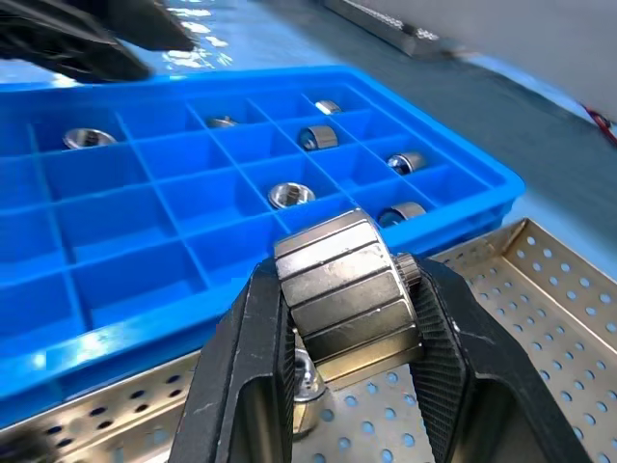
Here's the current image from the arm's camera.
i need the depth for the roller located at (347,286)
Answer in cm.
7.6
Which object lies further away from the lens, the spot at (385,122) or the spot at (467,61)?
spot at (467,61)
Which of the two, the spot at (438,296) or the spot at (567,403), is further from the camera?
spot at (567,403)
